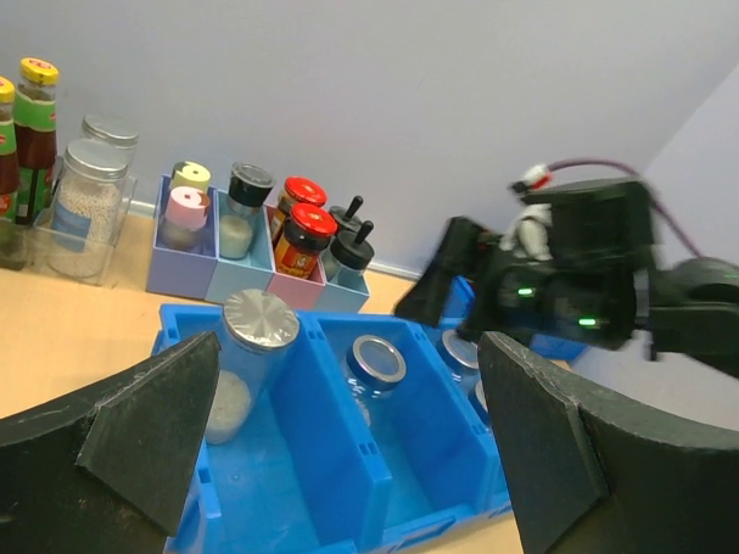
how far apart the spot at (320, 485) and the spot at (365, 245)
In cm, please.
=> 34.8 centimeters
Where along the depth axis is the spot at (555, 220), counting from the camera? In cm, please.
=> 33.0 centimeters
Can you tell if the spot at (365, 245) is more than 140 centimeters away from the camera?
=> no
Please compute the straight-line distance between the spot at (160, 231) and the spot at (56, 302). In cm, please.
=> 13.7 centimeters
